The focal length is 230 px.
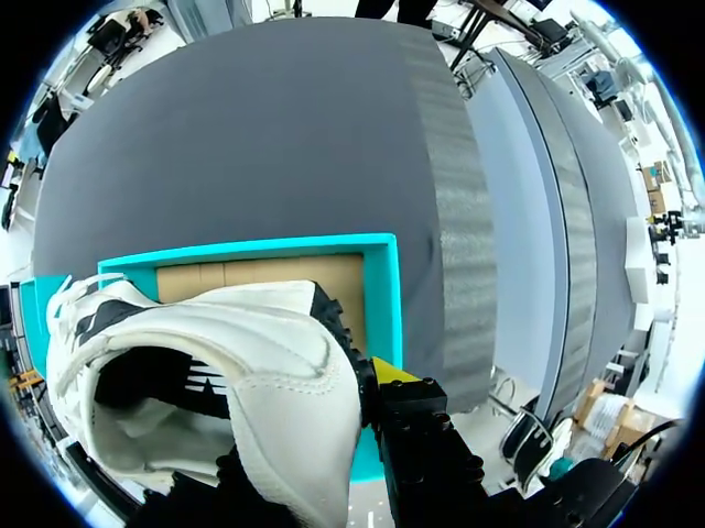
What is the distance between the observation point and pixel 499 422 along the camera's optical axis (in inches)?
44.90

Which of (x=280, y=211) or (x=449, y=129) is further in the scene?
(x=449, y=129)

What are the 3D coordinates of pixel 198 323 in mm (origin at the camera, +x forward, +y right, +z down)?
(67, -53, 19)

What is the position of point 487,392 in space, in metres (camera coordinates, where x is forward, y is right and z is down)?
(0.375, 0.284, 0.255)

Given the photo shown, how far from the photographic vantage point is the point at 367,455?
0.24 metres

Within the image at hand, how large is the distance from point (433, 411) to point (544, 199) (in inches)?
27.70

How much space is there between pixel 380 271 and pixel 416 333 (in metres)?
0.17

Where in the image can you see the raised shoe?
(220, 374)

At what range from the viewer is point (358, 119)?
341 millimetres

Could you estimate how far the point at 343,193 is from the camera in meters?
0.34

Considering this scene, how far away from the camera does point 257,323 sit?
7.7cm

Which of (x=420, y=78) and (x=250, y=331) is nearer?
(x=250, y=331)

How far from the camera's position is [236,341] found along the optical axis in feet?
0.21

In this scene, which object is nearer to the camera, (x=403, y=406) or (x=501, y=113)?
(x=403, y=406)

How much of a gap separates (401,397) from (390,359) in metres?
0.15

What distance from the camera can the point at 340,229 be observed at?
33.8 cm

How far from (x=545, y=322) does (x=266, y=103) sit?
34.45 inches

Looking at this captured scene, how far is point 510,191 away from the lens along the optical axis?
0.60m
